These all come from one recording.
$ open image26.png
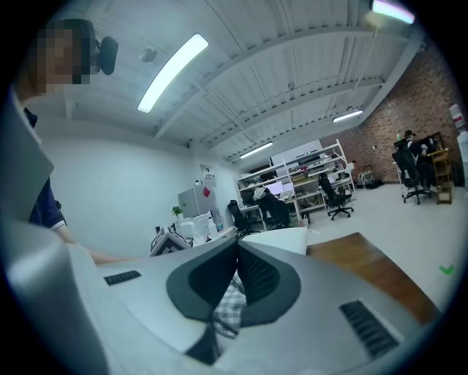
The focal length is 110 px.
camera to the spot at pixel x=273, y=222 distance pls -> It's roughly 2.22 m from the lens.
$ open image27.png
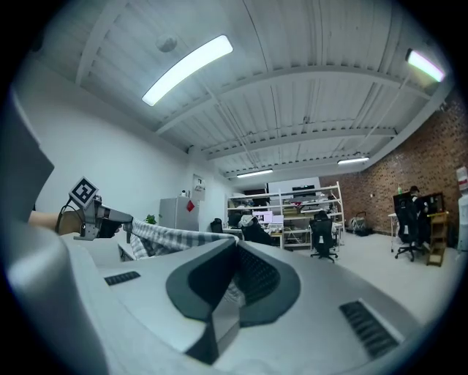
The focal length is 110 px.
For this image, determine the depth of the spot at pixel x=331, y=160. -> Close to 2.93 m.
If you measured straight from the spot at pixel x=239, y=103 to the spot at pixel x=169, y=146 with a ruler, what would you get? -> Around 1.63 m, point to point.
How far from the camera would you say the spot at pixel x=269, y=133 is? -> 2.16 m from the camera.
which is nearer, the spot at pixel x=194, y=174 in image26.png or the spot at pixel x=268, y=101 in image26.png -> The spot at pixel x=268, y=101 in image26.png is in front.
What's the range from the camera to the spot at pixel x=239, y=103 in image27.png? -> The depth is 1.48 m.
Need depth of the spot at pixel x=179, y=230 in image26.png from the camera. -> Roughly 1.25 m.
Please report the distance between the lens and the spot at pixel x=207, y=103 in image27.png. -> Its depth is about 1.26 m.
